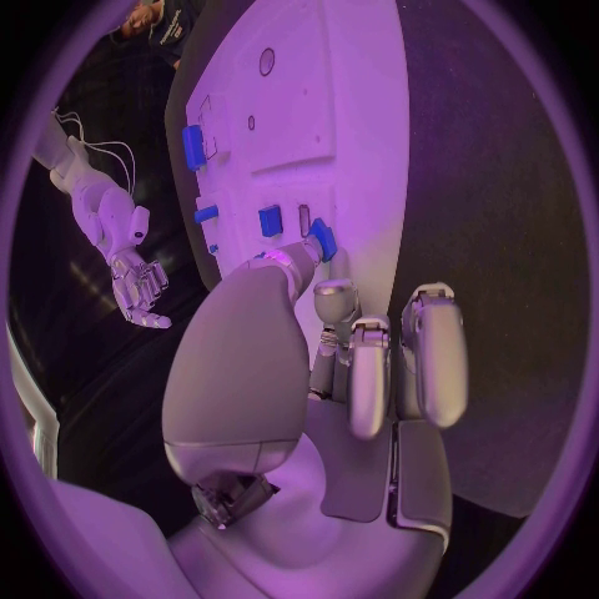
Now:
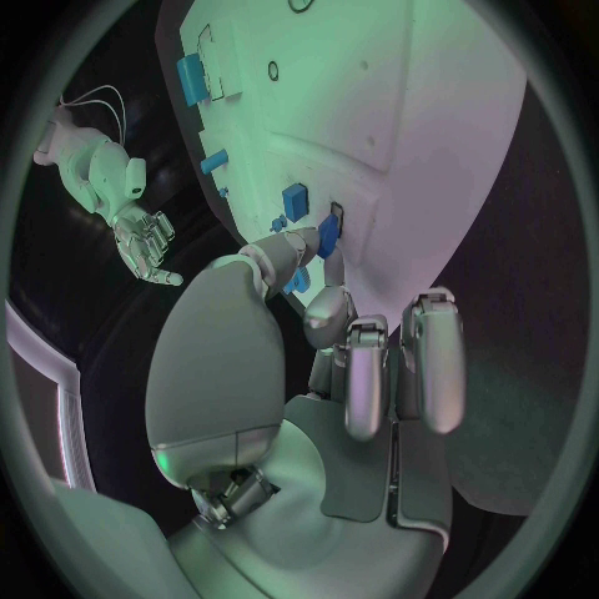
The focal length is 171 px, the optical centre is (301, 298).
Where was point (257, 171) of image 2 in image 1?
[242, 218]
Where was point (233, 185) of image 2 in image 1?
[222, 238]
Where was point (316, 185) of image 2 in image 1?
[285, 199]
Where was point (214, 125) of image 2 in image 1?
[208, 188]
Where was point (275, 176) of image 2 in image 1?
[255, 211]
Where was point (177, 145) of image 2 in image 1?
[176, 226]
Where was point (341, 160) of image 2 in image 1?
[302, 171]
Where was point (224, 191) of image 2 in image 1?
[213, 248]
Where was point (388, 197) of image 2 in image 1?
[341, 179]
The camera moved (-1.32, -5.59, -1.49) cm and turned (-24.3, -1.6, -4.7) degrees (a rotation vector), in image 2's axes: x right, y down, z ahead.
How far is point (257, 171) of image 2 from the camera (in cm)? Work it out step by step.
Match in image 1: (242, 218)
Lens distortion: too large to triangulate
Estimated depth ≈ 17.7 cm
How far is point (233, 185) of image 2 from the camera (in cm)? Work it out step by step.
Match in image 1: (222, 238)
Lens distortion: too large to triangulate
Estimated depth ≈ 22.7 cm
